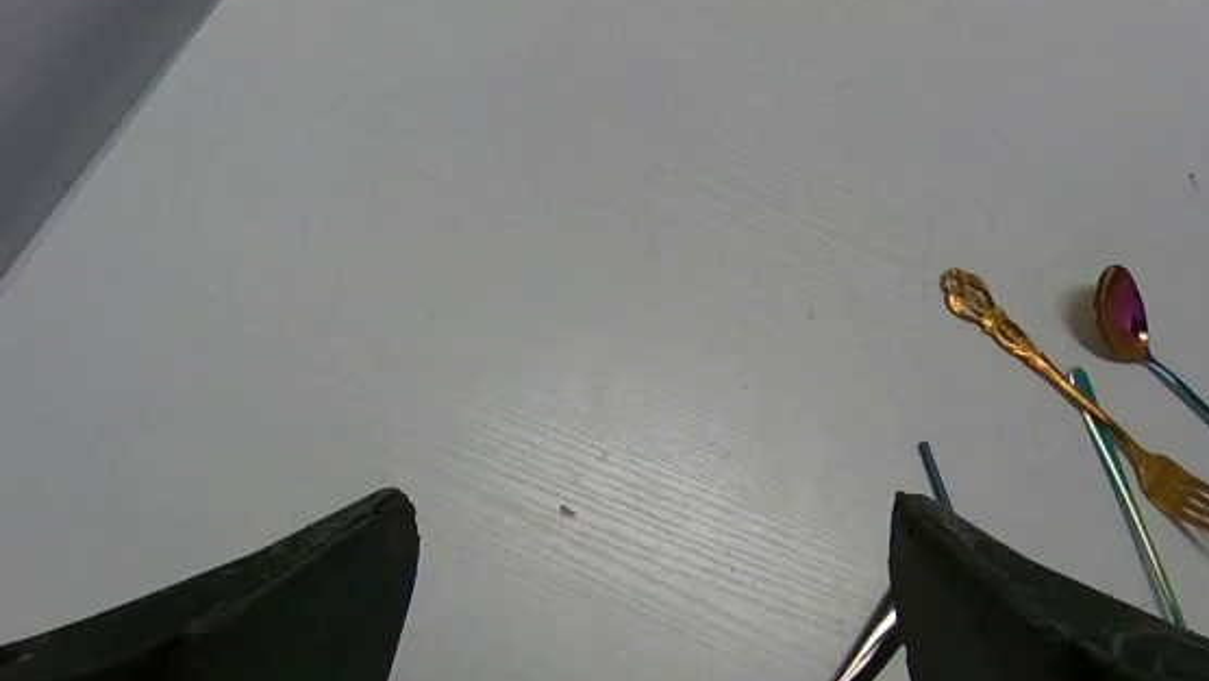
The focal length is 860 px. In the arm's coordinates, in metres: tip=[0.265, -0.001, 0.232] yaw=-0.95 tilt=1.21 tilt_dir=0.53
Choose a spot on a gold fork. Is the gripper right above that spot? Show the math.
Gold fork: pixel (1177, 492)
Spot straight below the gripper: (547, 617)
Error right in the image: about 0.313 m
Error up in the image: about 0.068 m
Image right, in the arm's axes = (cos(yaw), sin(yaw)) = (cos(-0.95), sin(-0.95)) = (0.582, -0.813)
Image up, in the arm's axes = (-sin(yaw), cos(yaw)) = (0.813, 0.582)
Move = error right * image right + error up * image up = 0.313 * (0.582, -0.813) + 0.068 * (0.813, 0.582) = (0.237, -0.215) m
New position = tip + move = (0.265, -0.001) + (0.237, -0.215) = (0.502, -0.216) m
Length of the move = sqrt(0.237^2 + (-0.215)^2) = 0.320 m
Lined up (within 0.02 m)? 0.320 >= 0.02, so no
